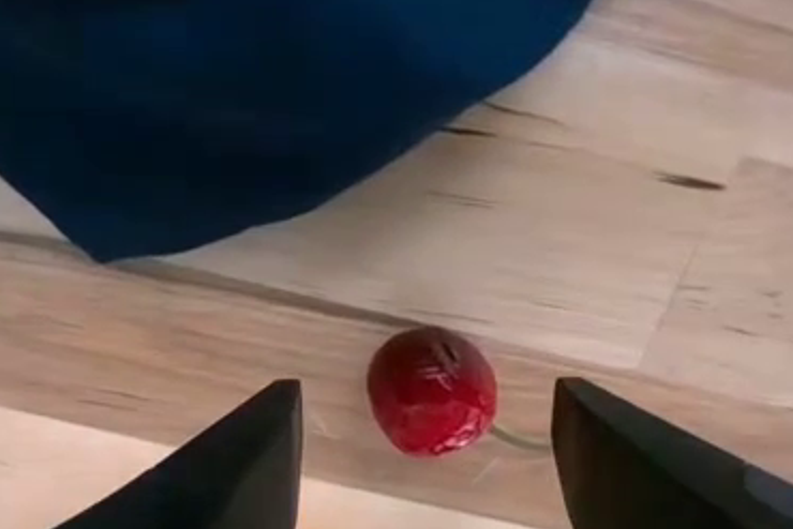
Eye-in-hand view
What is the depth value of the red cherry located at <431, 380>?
120 mm.
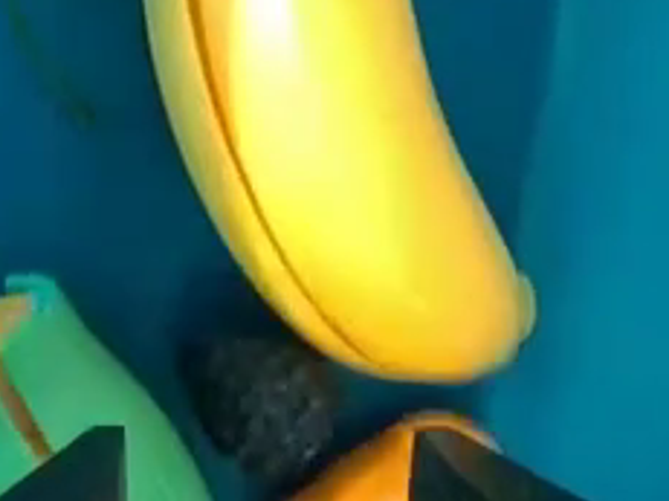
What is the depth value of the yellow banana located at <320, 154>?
123 mm.
